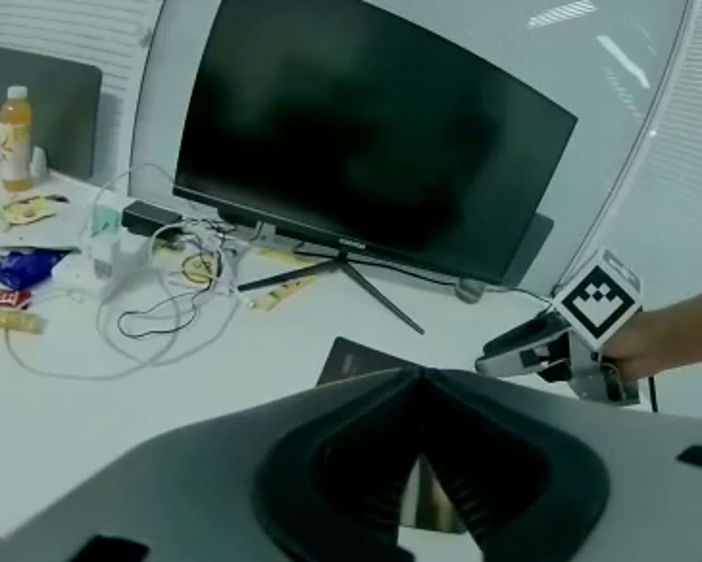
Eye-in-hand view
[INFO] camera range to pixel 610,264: 20.3 cm.
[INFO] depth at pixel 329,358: 42.6 cm.
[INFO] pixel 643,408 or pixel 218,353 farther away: Pixel 643,408.
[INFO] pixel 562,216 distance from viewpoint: 68.8 cm.
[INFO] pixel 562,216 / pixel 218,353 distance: 88.6 cm.
